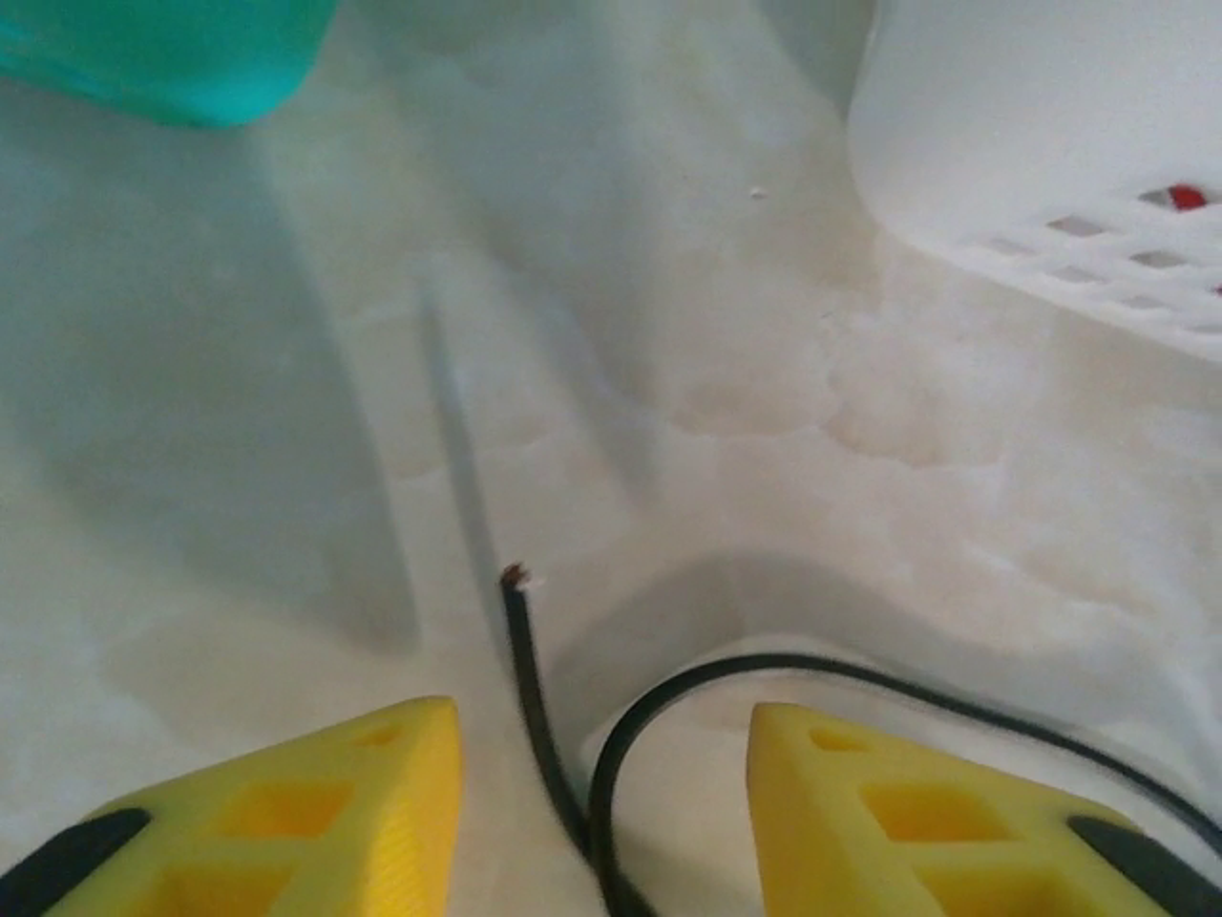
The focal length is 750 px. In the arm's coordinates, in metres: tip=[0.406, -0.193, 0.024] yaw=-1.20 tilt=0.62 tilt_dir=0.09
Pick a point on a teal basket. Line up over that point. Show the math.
Teal basket: pixel (180, 62)
Spot straight below the gripper: (591, 724)
Gap right in the picture ≈ -0.050 m
Gap up in the picture ≈ 0.076 m
Picture right, in the arm's axes = (cos(yaw), sin(yaw)) = (cos(-1.20), sin(-1.20)) = (0.362, -0.932)
Picture up, in the arm's axes = (-sin(yaw), cos(yaw)) = (0.932, 0.362)
Move = gap right × picture right + gap up × picture up = -0.050 × (0.362, -0.932) + 0.076 × (0.932, 0.362) = (0.053, 0.074) m
New position = tip + move = (0.406, -0.193) + (0.053, 0.074) = (0.459, -0.119) m
Length of the move = √(0.053² + 0.074²) = 0.091 m
Lined up already (within 0.02 m)? 0.091 ≥ 0.02, so no
